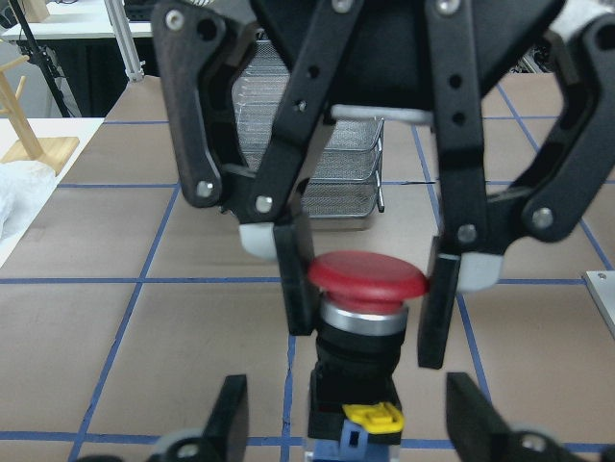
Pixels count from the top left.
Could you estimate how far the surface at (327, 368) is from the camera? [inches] approximately 5.9 in
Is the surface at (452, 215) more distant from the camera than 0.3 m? no
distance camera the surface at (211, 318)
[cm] approximately 63.2 cm
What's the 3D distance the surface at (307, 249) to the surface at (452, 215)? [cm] approximately 5.0 cm
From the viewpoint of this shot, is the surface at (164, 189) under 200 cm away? yes
